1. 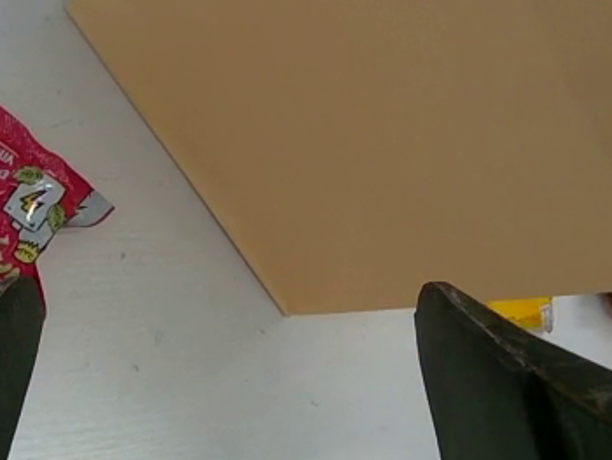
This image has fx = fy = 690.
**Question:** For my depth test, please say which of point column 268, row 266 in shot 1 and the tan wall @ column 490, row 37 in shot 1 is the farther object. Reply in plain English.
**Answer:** The farther one is point column 268, row 266 in shot 1.

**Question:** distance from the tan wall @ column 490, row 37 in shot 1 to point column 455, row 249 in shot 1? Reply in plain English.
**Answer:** They're about 4.0 in apart.

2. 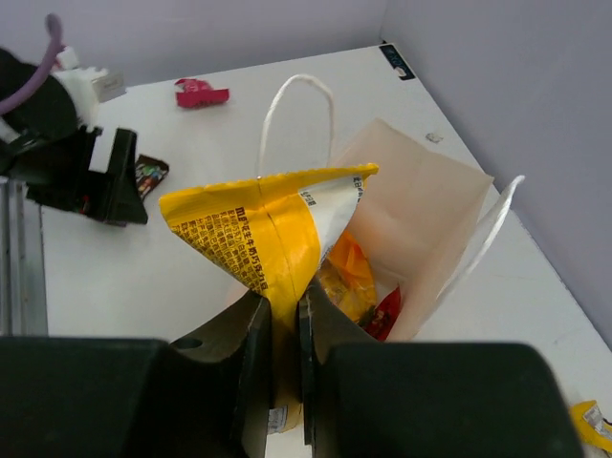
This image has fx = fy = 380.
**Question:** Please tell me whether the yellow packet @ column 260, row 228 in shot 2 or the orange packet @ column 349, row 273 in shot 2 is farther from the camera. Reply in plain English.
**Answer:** Probably the orange packet.

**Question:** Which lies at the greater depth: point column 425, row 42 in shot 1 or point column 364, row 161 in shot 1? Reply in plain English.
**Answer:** Looks like point column 364, row 161 in shot 1.

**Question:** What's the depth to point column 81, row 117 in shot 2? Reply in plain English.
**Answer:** It's 14.5 in away.

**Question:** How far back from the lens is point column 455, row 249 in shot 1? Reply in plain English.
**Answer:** Maybe 11.8 in.

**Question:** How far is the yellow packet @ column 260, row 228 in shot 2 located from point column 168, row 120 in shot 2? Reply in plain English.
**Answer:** Approximately 24.1 in.

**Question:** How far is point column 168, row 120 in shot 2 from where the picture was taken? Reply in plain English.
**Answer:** That's 25.4 in.

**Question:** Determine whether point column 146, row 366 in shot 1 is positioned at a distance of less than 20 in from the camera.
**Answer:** Yes.

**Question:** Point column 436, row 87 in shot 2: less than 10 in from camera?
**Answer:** No.

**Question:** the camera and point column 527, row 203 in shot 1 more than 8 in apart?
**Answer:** Yes.

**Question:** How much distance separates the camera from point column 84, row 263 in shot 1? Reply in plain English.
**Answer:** About 12.8 in from the camera.

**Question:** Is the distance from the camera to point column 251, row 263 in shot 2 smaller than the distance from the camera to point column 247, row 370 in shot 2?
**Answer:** No.

